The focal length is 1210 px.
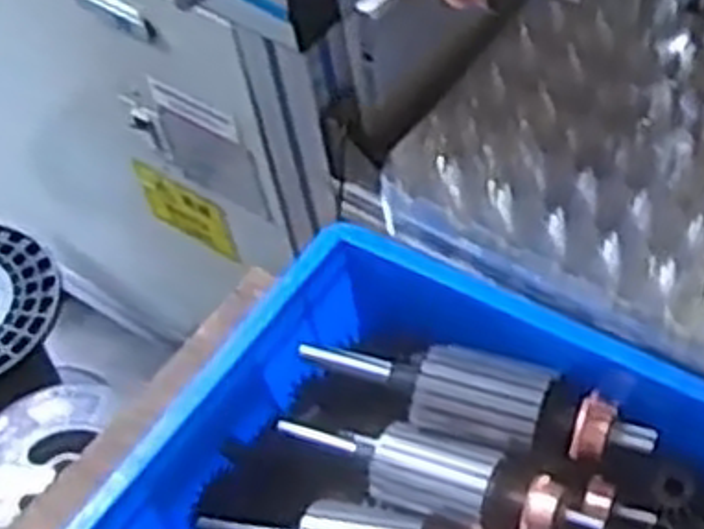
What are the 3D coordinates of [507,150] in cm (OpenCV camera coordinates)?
(10.9, -7.9, 85.4)

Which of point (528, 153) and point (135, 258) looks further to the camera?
point (135, 258)

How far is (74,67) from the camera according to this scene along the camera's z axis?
1.467 metres

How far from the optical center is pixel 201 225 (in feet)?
3.713

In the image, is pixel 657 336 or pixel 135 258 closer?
pixel 657 336

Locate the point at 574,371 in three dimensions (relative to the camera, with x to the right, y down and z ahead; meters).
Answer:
(0.152, 0.073, 0.822)

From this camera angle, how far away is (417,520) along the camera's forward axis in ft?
2.509

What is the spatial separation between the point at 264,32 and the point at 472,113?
153mm

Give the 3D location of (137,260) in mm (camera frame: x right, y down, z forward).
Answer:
(-270, -2, 1601)

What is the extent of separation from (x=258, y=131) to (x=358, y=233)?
4.82 inches

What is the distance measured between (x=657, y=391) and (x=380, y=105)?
28.4cm

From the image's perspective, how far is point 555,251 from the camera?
806 mm

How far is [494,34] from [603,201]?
0.565ft

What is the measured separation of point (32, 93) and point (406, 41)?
0.740 metres

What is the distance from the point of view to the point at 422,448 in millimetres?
769

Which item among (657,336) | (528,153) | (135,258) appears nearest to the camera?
(657,336)

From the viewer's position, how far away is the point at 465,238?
0.825 meters

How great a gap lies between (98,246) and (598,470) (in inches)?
37.99

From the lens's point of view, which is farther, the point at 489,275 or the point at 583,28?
the point at 583,28

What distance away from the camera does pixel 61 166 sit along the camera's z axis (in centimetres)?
154.8

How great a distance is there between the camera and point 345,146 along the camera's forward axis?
896 millimetres

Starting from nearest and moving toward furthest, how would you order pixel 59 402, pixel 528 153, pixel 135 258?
pixel 528 153 → pixel 59 402 → pixel 135 258

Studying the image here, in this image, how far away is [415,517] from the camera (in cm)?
76.7
